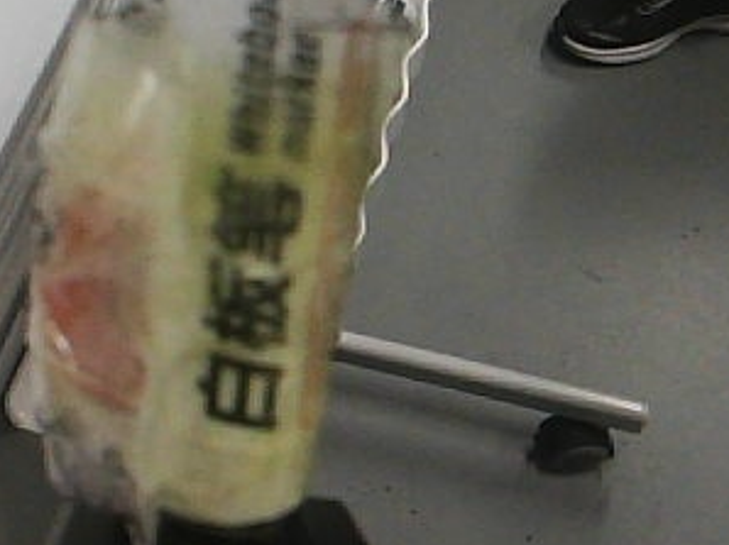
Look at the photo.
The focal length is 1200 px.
**Question:** Seen from the camera, which is farther off, pixel (333, 494) or pixel (585, 108)?
a) pixel (585, 108)
b) pixel (333, 494)
**Answer:** a) pixel (585, 108)

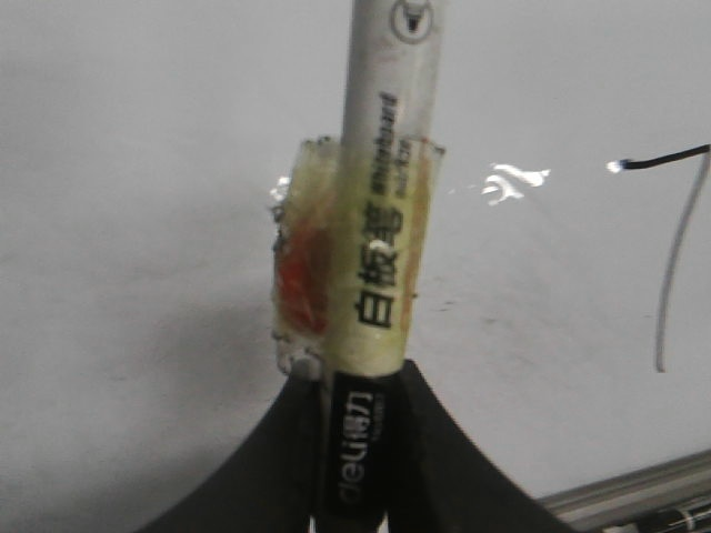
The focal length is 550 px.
**Question:** Seen from the camera, which is farther off, pixel (239, 391) or pixel (590, 352)?
a) pixel (239, 391)
b) pixel (590, 352)
**Answer:** b) pixel (590, 352)

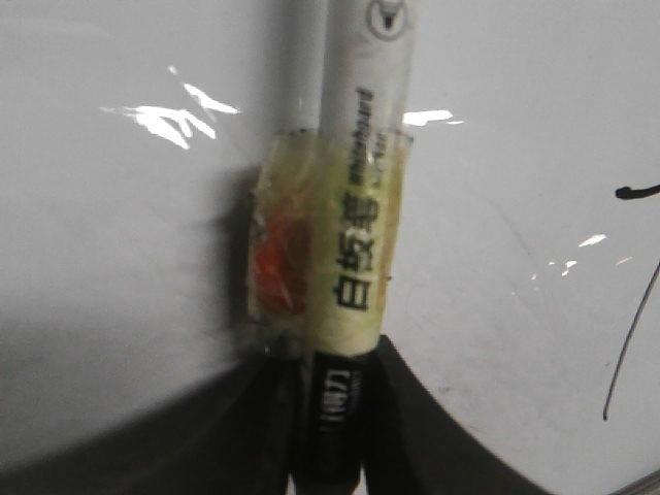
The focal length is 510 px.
**Question:** Seen from the camera, which is farther off, pixel (369, 235) or pixel (186, 237)?
a) pixel (369, 235)
b) pixel (186, 237)
**Answer:** b) pixel (186, 237)

